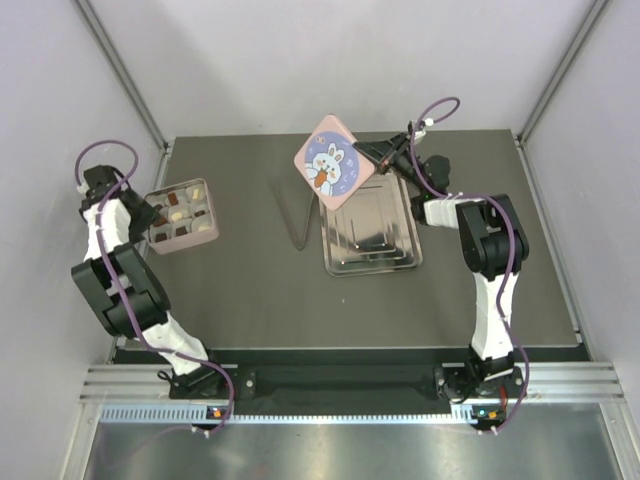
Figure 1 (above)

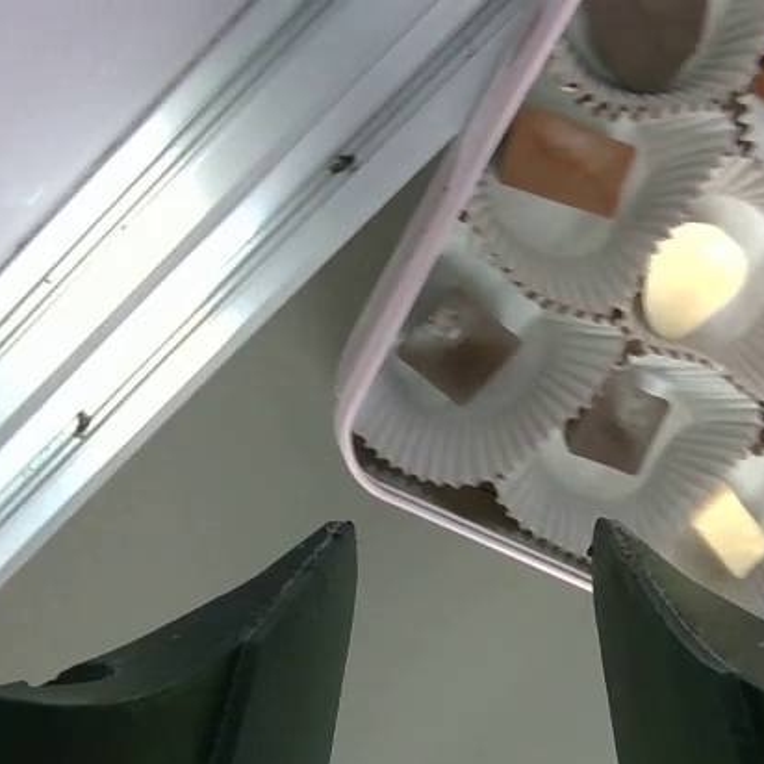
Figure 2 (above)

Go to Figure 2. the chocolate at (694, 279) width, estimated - 34 millimeters
